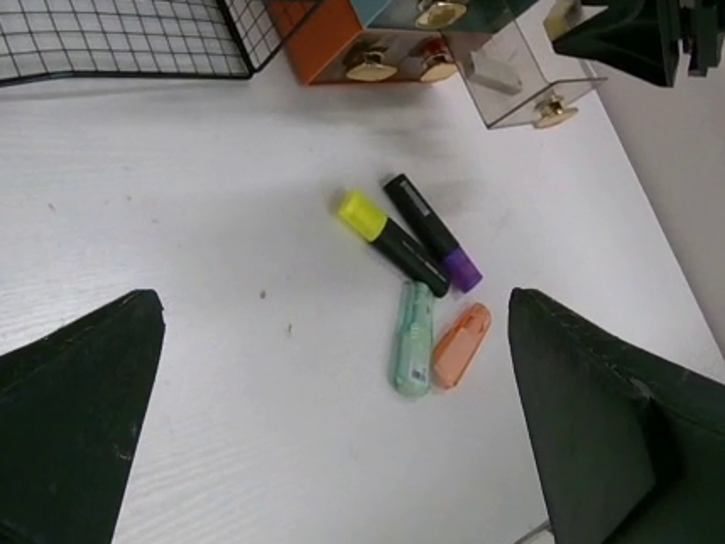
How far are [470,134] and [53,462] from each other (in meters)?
0.562

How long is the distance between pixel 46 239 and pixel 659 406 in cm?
33.2

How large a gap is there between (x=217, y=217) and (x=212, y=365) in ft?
0.311

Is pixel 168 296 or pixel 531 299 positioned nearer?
pixel 531 299

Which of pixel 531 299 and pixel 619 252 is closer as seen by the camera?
pixel 531 299

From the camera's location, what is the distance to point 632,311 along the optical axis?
677mm

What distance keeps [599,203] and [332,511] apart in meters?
0.475

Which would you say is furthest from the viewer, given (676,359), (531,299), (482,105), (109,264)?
(676,359)

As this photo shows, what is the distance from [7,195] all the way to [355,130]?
10.41 inches

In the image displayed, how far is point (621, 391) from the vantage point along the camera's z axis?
0.088m

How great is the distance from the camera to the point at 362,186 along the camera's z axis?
50.2 cm

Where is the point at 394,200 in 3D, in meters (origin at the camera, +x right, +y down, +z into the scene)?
(0.025, -0.056, 0.513)

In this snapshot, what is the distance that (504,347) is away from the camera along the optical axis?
0.535 m

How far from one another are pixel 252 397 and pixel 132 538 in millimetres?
96

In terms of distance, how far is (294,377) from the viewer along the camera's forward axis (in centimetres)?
40.6

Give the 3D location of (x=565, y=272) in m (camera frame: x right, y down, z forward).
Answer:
(0.191, 0.000, 0.627)

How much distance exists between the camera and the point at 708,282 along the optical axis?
77.0cm

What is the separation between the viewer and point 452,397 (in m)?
0.480

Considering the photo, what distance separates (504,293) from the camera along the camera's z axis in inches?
22.09

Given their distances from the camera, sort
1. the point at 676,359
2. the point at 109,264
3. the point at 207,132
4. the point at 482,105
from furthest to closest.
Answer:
the point at 676,359
the point at 482,105
the point at 207,132
the point at 109,264

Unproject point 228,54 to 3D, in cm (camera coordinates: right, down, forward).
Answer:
(-9.6, -15.5, 46.4)

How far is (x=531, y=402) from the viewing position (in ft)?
0.431

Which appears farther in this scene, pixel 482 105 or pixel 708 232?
pixel 708 232
